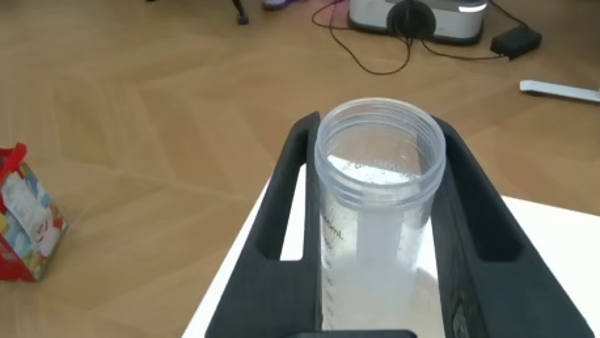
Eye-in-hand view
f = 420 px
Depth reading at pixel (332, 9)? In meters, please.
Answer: From where the picture was taken, pixel (332, 9) is about 1.96 metres away.
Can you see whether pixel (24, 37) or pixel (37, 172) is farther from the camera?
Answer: In this photo, of pixel (24, 37) and pixel (37, 172), the more distant one is pixel (24, 37).
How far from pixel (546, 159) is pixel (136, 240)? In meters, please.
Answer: The direct distance between pixel (136, 240) and pixel (546, 159) works out to 1.20 metres.
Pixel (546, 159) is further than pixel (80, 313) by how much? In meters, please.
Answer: With pixel (80, 313) set to zero depth, pixel (546, 159) sits at 0.22 metres.
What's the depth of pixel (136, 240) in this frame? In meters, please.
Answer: Pixel (136, 240) is at a depth of 1.15 metres.
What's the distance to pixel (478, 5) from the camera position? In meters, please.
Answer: The estimated depth of pixel (478, 5) from the camera is 1.58 metres.
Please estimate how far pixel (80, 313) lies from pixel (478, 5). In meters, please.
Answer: The estimated distance from pixel (478, 5) to pixel (80, 313) is 1.65 metres.
